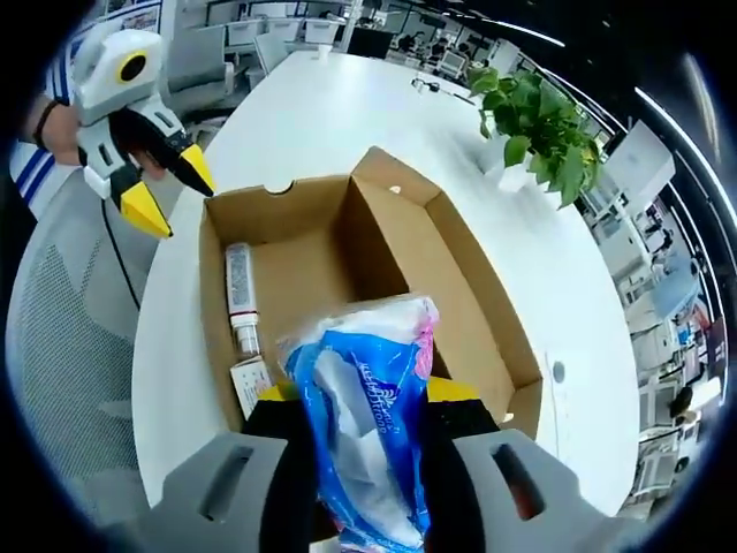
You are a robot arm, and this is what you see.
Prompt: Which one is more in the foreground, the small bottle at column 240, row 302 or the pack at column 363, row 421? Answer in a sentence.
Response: Between the small bottle at column 240, row 302 and the pack at column 363, row 421, the one closer to the camera is the pack.

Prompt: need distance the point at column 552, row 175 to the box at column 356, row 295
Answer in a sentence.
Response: The vector from the point at column 552, row 175 to the box at column 356, row 295 has a length of 0.458 metres.

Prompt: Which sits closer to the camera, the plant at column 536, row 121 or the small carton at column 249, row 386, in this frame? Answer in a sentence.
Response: Depth-wise, of the plant at column 536, row 121 and the small carton at column 249, row 386, the nearer is the small carton.

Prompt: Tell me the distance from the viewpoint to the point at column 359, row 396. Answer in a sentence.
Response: In this image, the depth of the point at column 359, row 396 is roughly 0.072 metres.

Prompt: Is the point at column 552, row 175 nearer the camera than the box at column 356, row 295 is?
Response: No

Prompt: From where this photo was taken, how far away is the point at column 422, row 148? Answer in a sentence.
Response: Measured from the camera, the point at column 422, row 148 is 0.492 metres away.

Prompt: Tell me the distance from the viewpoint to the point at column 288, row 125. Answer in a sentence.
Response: Along the camera's viewing axis, the point at column 288, row 125 is 0.422 metres out.

